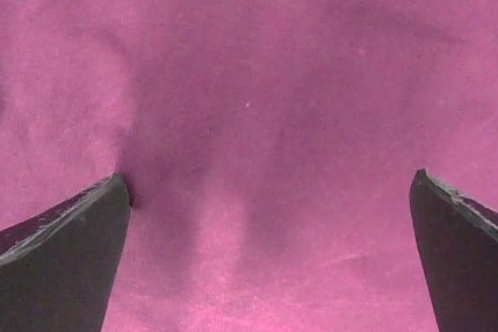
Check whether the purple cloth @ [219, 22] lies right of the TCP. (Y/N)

N

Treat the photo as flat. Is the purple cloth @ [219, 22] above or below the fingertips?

above

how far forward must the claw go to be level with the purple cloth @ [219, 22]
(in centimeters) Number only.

3.7

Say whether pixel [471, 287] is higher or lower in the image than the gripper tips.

lower

